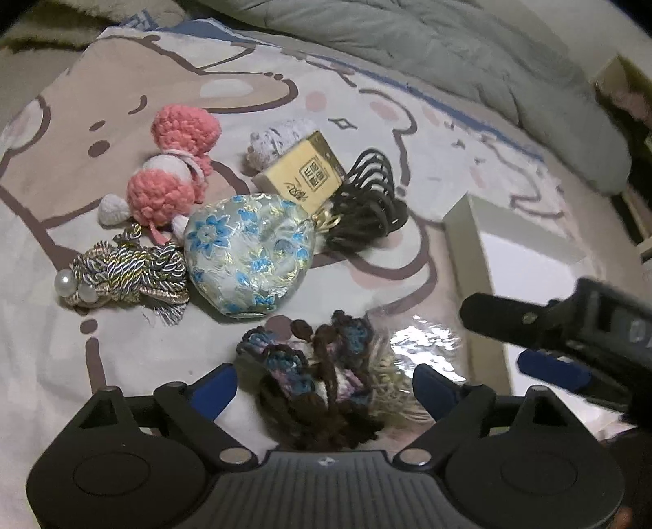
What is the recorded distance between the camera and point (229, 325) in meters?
0.203

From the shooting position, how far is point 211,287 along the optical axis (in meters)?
0.183

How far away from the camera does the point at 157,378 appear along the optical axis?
0.172 m

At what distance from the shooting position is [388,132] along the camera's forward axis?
35.6 cm

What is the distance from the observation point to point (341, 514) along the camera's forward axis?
44 mm

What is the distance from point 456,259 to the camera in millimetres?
294

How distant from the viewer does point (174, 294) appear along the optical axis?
0.184m

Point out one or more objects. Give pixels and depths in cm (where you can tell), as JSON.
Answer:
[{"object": "pearl-tipped rope knot", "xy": [126, 273]}, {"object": "white box", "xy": [460, 244], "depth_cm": 28.9}, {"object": "floral pouch", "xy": [248, 252], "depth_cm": 19.5}, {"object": "gold box", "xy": [305, 174], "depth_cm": 23.3}, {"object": "pink crochet doll", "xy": [171, 170], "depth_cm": 19.1}]

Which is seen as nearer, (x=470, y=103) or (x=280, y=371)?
(x=280, y=371)

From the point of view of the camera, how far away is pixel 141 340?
7.01 inches

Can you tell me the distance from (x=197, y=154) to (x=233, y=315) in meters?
0.141

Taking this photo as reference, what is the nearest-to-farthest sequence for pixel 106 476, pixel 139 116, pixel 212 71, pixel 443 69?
pixel 106 476, pixel 139 116, pixel 212 71, pixel 443 69

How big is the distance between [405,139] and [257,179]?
0.814ft

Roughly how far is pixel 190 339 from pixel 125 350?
0.157 ft

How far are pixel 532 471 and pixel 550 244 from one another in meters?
0.440

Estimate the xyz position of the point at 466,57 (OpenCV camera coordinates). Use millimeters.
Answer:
(345, -583, 506)

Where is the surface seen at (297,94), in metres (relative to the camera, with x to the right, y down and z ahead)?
(-0.035, -0.262, 0.327)

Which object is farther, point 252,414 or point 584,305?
point 252,414
